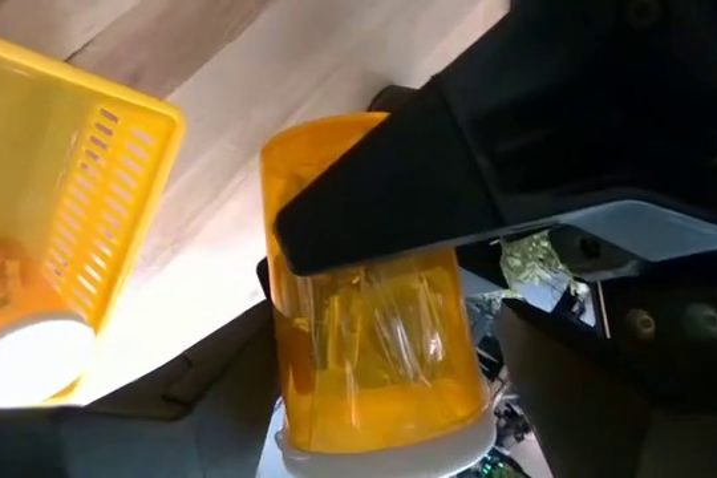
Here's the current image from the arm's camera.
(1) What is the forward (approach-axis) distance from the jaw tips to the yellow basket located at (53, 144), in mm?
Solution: Close to 106 millimetres.
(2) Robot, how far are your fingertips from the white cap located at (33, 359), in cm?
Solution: I'd put it at 15.7 centimetres.
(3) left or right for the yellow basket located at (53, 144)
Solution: My answer: left.
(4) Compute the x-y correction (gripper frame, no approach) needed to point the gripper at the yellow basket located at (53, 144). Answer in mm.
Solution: It's 153 millimetres left and 27 millimetres up.
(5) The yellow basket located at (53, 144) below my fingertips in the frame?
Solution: No.
